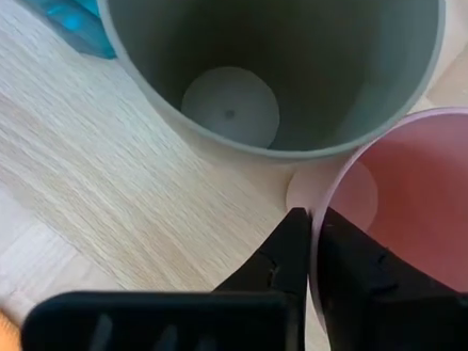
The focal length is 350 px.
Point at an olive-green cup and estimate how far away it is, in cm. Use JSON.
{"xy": [277, 64], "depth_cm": 17.1}
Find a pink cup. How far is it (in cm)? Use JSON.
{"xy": [458, 212], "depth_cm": 13.3}
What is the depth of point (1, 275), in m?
0.197
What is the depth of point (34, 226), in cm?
20.5
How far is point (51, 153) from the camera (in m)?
0.176
